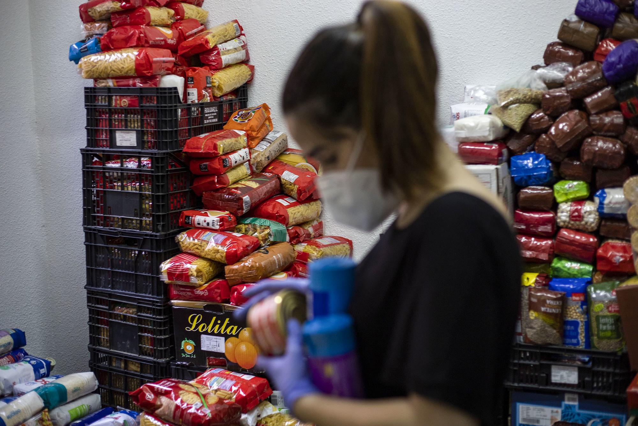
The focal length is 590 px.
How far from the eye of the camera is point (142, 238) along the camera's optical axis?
2.96 metres

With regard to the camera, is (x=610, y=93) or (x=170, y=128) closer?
(x=610, y=93)

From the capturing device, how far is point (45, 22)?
12.0 ft

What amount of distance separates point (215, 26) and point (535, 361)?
239 cm

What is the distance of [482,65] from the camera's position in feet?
9.85

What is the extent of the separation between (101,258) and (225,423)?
1.17m

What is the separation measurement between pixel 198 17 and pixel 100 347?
6.23 ft

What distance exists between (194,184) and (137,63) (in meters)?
0.65

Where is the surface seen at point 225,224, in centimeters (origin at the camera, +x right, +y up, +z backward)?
(-46, -6, -292)

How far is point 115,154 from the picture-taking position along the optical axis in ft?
9.86

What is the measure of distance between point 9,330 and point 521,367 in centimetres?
252

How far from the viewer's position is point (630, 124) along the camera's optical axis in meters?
2.38

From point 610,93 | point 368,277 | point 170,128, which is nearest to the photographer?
point 368,277

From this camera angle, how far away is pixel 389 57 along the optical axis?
0.87 meters

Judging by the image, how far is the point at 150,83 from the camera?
291 cm

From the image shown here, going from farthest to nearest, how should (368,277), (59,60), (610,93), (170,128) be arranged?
(59,60) > (170,128) > (610,93) > (368,277)

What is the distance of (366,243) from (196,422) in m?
1.39

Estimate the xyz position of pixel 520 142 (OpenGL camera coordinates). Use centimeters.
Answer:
(87, 30, -256)

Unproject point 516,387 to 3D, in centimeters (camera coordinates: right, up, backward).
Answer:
(83, -73, -248)

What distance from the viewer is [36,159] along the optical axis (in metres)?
3.76

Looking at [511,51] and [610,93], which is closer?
[610,93]

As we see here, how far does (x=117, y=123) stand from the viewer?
2.98m

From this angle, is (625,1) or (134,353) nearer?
(625,1)
